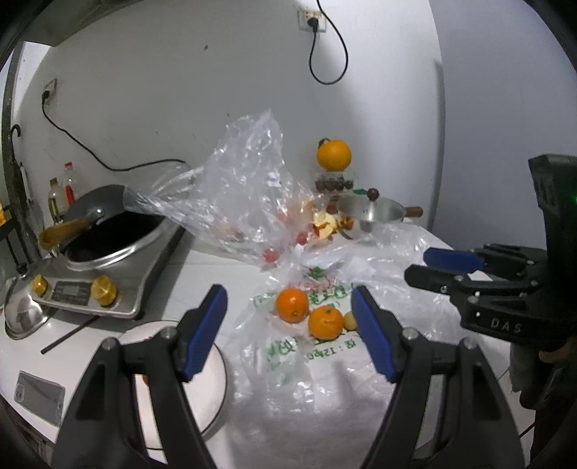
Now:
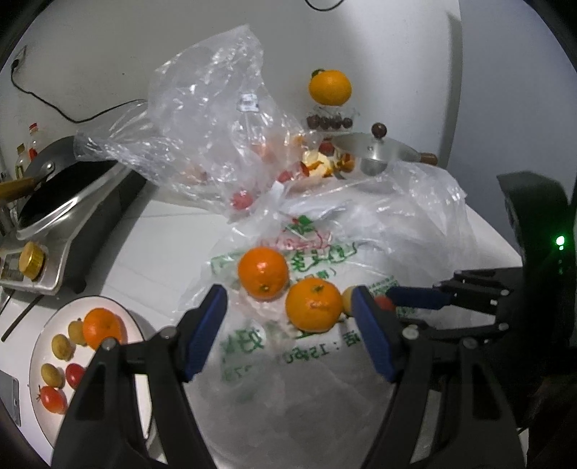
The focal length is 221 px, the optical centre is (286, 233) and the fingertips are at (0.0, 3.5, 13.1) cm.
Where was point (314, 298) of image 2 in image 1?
[325, 316]
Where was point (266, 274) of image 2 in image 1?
[295, 304]
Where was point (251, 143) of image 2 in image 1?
[277, 212]
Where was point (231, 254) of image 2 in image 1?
[268, 293]
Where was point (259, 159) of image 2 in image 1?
[283, 225]
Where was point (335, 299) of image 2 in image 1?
[339, 318]
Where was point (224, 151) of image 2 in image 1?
[257, 217]
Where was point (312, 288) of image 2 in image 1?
[324, 311]
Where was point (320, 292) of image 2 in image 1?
[329, 313]
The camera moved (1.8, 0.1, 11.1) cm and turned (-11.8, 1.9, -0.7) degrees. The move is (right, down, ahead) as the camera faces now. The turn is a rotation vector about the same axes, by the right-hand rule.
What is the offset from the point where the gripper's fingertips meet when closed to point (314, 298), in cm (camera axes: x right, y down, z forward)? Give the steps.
Same point in image 1: (325, 316)
Lens distortion: too large to triangulate
Estimated depth ≈ 15.4 cm
Right of the camera ≈ 2.0 cm
Down from the camera ≈ 4.7 cm
From the fingertips = (right, down, depth) - fingertips = (2.0, 4.7, 15.4) - (0.0, 3.5, 13.1) = (2.0, 1.2, 2.3) cm
Would the fingertips close on that exact spot? no
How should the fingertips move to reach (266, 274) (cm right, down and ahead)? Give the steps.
Same point in image 1: (295, 304)
Lens distortion: small
Without the rotation = (295, 304) rotated by (11.8, -1.9, 0.7) degrees = (287, 256)
Shift in x = 287 - 266 = 21 px
Pixels from centre = 287 - 286 = 1 px
Depth = (focal length · move right - pixels from centre · move ahead) / shift = (221 · 1.8 - 1 · 11.1) / 21 = (397.8 - 11.1) / 21 = 386.7 / 21 = 18.4 cm
Right of the camera = (x - centre x) · depth / focal length = (266 - 286) · 18.4 / 221 = -1.7 cm
Down from the camera = (y - centre y) · depth / focal length = (274 - 233) · 18.4 / 221 = 3.4 cm
From the fingertips = (right, down, depth) - fingertips = (-1.7, 3.4, 18.4) - (0.0, 3.5, 13.1) = (-1.7, -0.1, 5.3) cm
Would the fingertips close on that exact spot? no
